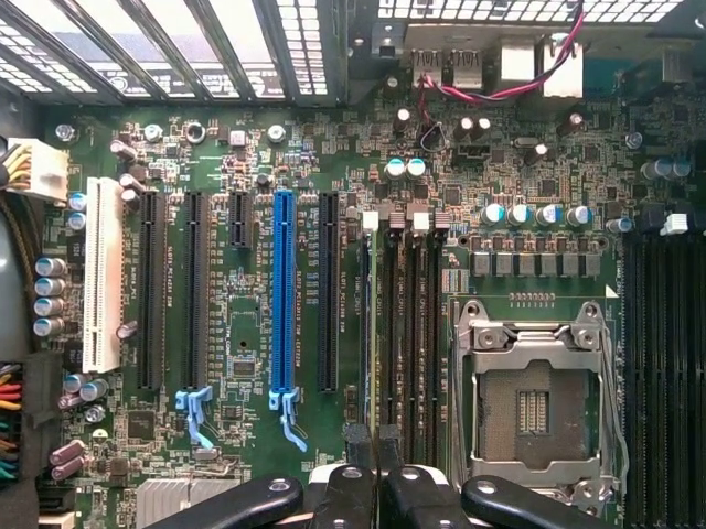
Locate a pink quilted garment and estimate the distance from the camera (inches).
pink quilted garment not visible
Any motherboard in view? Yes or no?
yes
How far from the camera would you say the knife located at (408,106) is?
not in frame
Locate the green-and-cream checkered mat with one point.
green-and-cream checkered mat not visible
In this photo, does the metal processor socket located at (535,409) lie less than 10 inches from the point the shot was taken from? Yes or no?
yes
